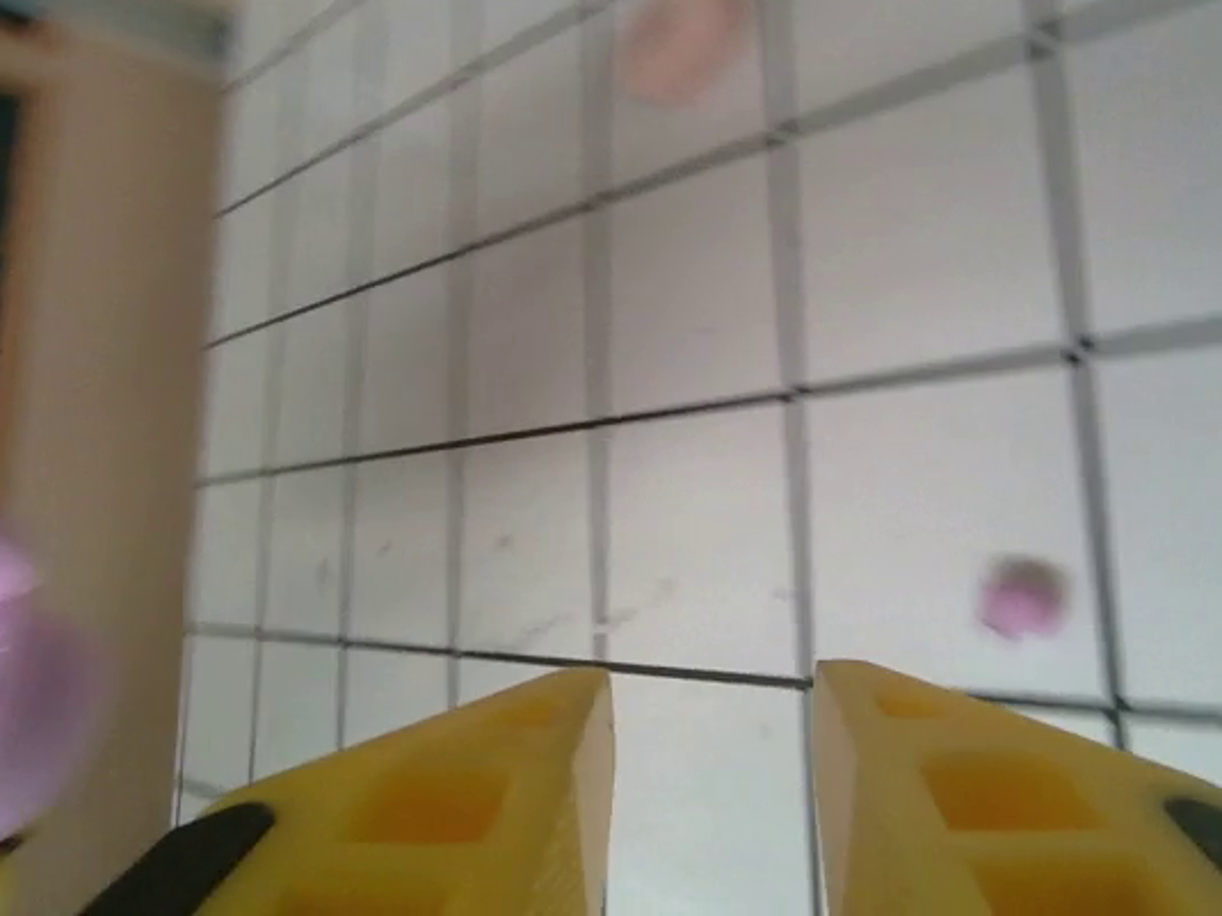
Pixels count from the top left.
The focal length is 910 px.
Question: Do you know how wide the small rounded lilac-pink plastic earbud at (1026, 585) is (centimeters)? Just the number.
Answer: 2.2

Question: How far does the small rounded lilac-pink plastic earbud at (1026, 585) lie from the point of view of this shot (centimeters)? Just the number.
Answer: 26.4

